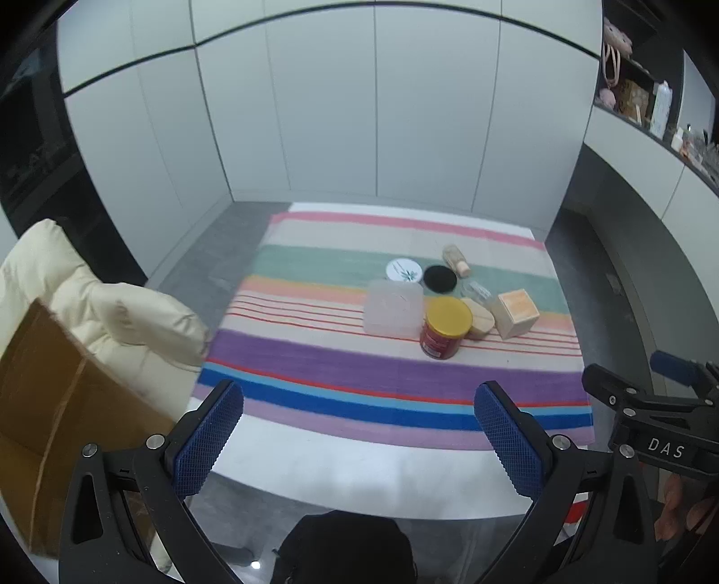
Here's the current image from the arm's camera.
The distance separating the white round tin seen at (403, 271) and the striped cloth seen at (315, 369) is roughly 198 millimetres.
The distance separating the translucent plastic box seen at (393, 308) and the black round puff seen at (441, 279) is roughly 108 millimetres.
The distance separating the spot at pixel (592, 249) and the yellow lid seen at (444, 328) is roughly 1622 millimetres.
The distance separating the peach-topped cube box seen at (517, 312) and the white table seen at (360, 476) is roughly 285 millimetres.
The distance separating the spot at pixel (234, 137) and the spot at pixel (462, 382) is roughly 1506 millimetres.
